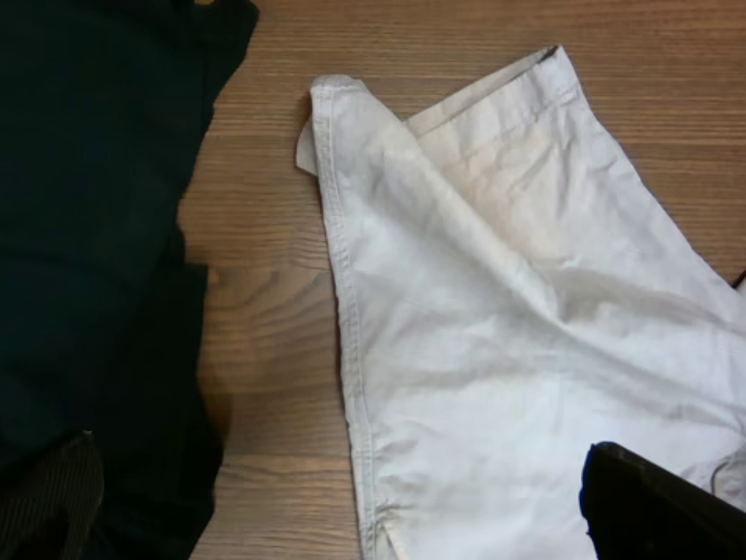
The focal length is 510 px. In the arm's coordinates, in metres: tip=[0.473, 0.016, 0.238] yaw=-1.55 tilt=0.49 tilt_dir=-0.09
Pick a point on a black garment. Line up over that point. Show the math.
Black garment: at (30, 101)
Where the gripper would land: (320, 344)
Offset right in the image ≈ -0.178 m
Offset up in the image ≈ 0.147 m
Image right, in the arm's axes = (cos(yaw), sin(yaw)) = (cos(-1.55), sin(-1.55)) = (0.021, -1.000)
Image up, in the arm's axes = (-sin(yaw), cos(yaw)) = (1.000, 0.021)
Move = offset right × image right + offset up × image up = -0.178 × (0.021, -1.000) + 0.147 × (1.000, 0.021) = (0.143, 0.181) m
Goal = tip + move = (0.473, 0.016) + (0.143, 0.181) = (0.616, 0.197) m
Distance to move = √(0.143² + 0.181²) = 0.231 m
Lined up before the move (within 0.02 m)? 0.231 ≥ 0.02, so no
